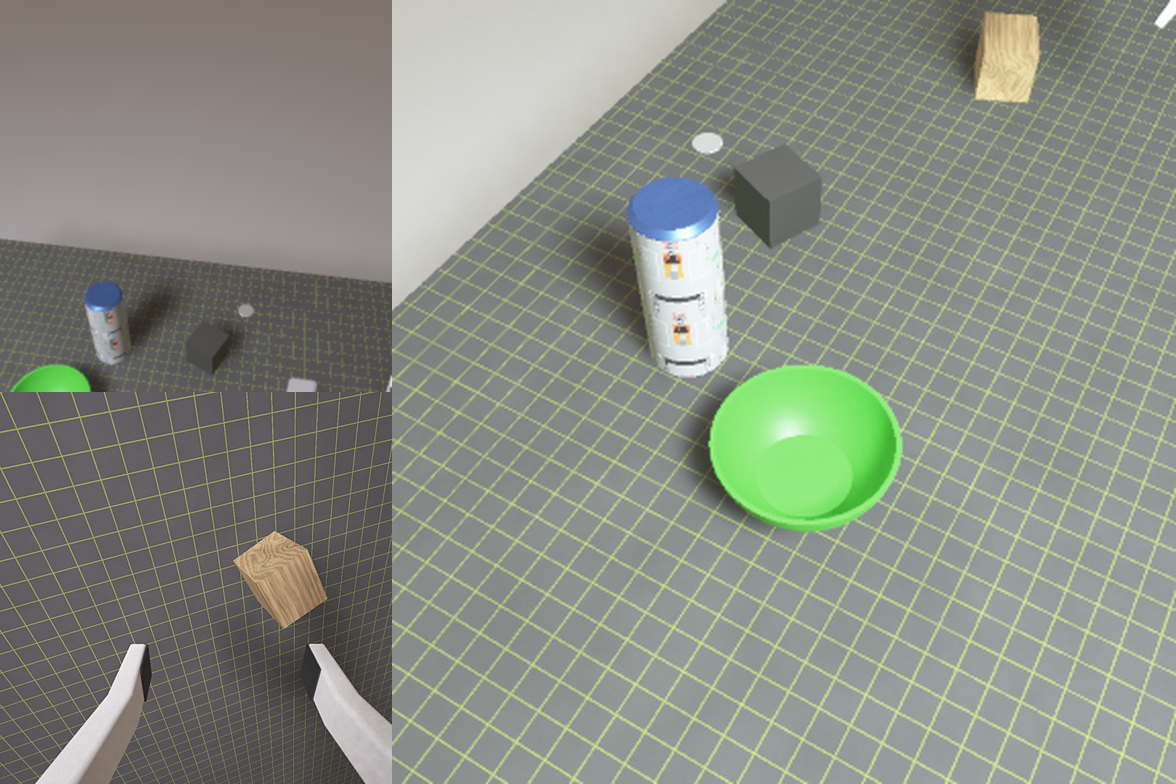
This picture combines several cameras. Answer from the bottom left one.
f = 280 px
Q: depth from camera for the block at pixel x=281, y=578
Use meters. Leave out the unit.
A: 0.21
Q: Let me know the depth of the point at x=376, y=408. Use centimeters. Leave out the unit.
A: 22
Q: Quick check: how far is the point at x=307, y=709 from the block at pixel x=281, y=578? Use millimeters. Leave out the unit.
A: 270
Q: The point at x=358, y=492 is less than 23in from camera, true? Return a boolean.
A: True
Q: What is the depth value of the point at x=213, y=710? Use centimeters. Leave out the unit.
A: 33
